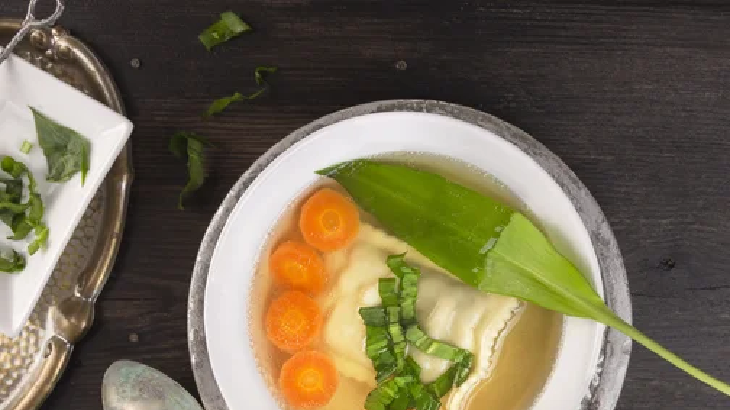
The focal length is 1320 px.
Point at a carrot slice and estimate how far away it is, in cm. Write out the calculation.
Pixel: (309, 380)
Opposite edges: (293, 406), (325, 354)
Size in pixels = sqrt((325 - 293)^2 + (406 - 354)^2) = 61 px
Real size ≈ 2.9 cm
Depth = focal length * real size / size in pixels = 1320 * 2.9 / 61 = 62.8 cm
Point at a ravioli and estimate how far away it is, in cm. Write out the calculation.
Pixel: (433, 313)
Opposite edges: (329, 275), (500, 348)
Size in pixels = sqrt((500 - 329)^2 + (348 - 275)^2) = 186 px
Real size ≈ 8.8 cm
Depth = focal length * real size / size in pixels = 1320 * 8.8 / 186 = 62.5 cm
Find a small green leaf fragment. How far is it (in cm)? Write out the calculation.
Pixel: (193, 161)
Opposite edges: (183, 207), (187, 132)
Size in pixels = sqrt((187 - 183)^2 + (207 - 132)^2) = 75 px
Real size ≈ 3.6 cm
Depth = focal length * real size / size in pixels = 1320 * 3.6 / 75 = 63.4 cm
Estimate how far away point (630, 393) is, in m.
0.650
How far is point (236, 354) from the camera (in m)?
0.612
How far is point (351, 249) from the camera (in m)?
0.627
